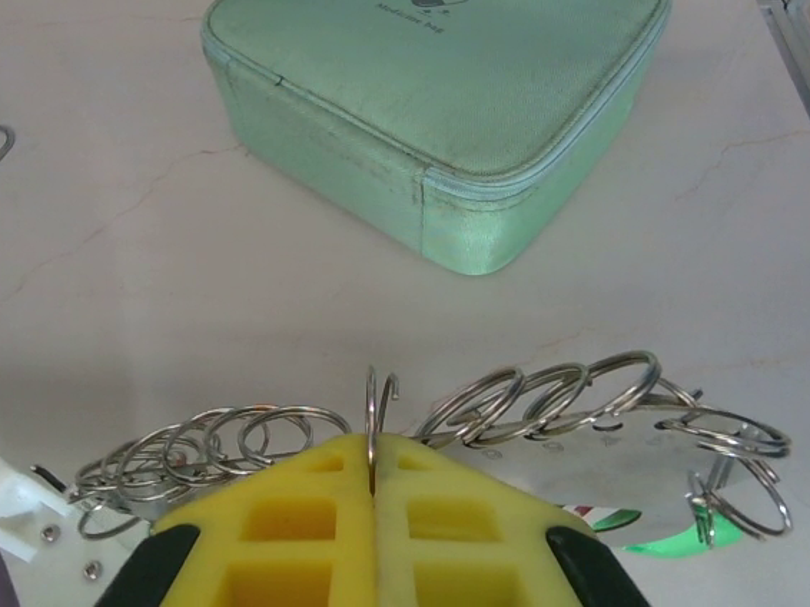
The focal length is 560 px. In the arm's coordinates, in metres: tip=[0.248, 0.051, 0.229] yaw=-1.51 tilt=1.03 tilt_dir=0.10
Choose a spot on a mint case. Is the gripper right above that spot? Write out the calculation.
Mint case: pixel (440, 73)
Going straight down, the gripper lands at: (395, 563)
Offset right in the picture ≈ 0.031 m
Offset up in the picture ≈ 0.246 m
Picture right, in the arm's axes = (cos(yaw), sin(yaw)) = (cos(-1.51), sin(-1.51)) = (0.061, -0.998)
Picture up, in the arm's axes = (-sin(yaw), cos(yaw)) = (0.998, 0.061)
Move = offset right × picture right + offset up × picture up = 0.031 × (0.061, -0.998) + 0.246 × (0.998, 0.061) = (0.247, -0.016) m
Target = tip + move = (0.248, 0.051) + (0.247, -0.016) = (0.495, 0.035) m
Length of the move = √(0.247² + (-0.016)²) = 0.248 m
Lined up (within 0.02 m)? 0.248 ≥ 0.02, so no
